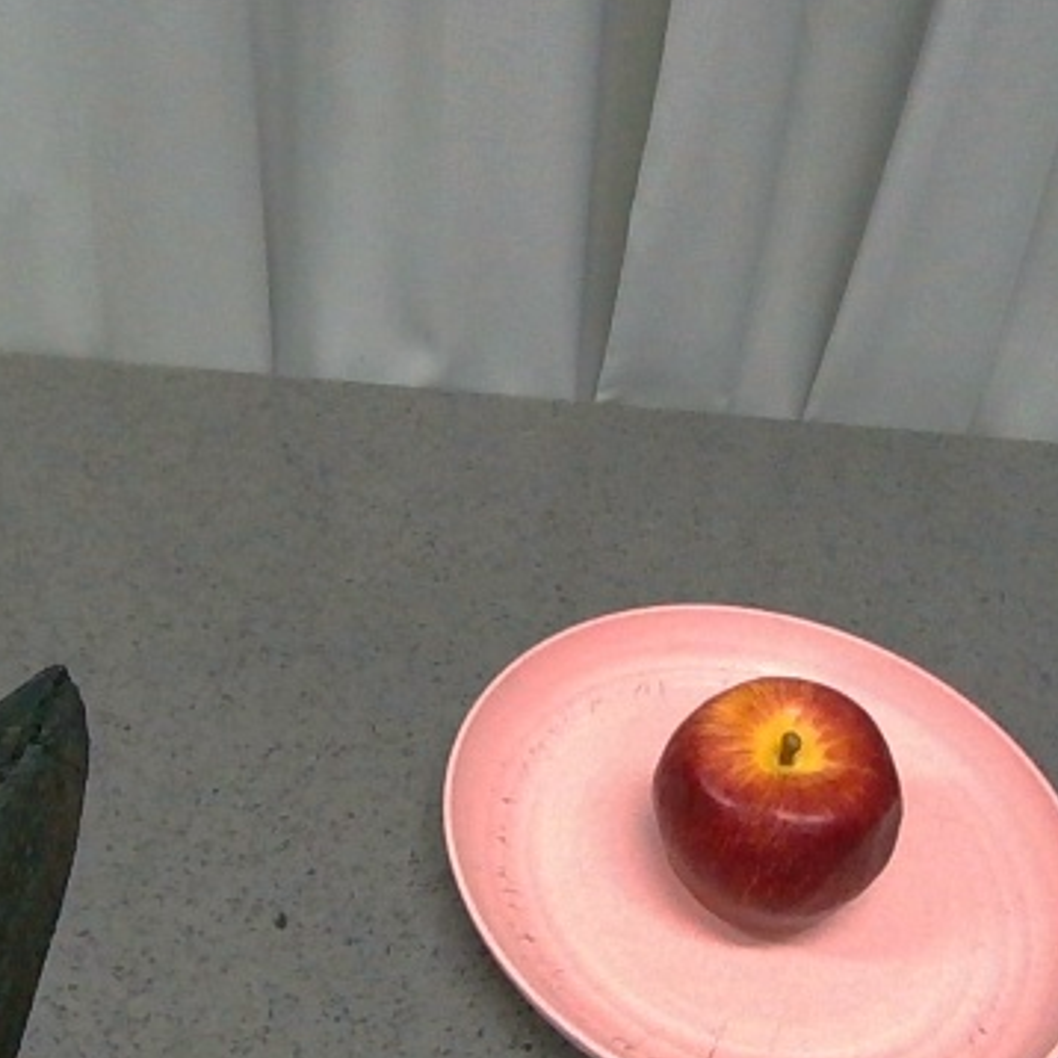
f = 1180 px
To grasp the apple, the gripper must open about 8 centimeters.
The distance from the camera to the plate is 38 centimeters.
